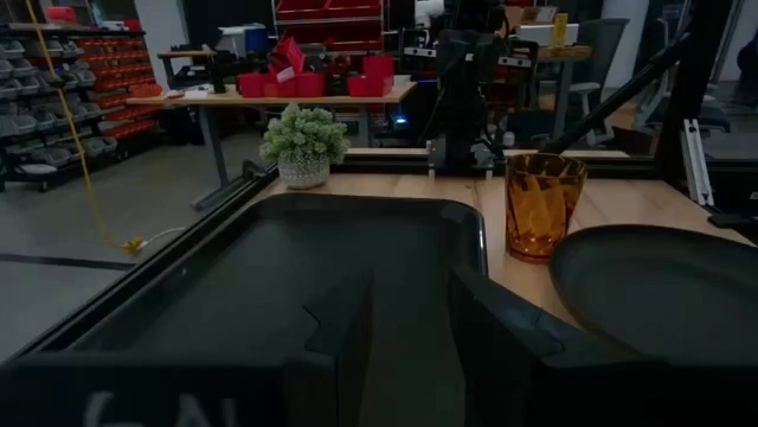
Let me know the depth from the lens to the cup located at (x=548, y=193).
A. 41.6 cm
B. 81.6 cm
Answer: A
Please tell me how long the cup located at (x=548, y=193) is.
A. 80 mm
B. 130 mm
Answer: B
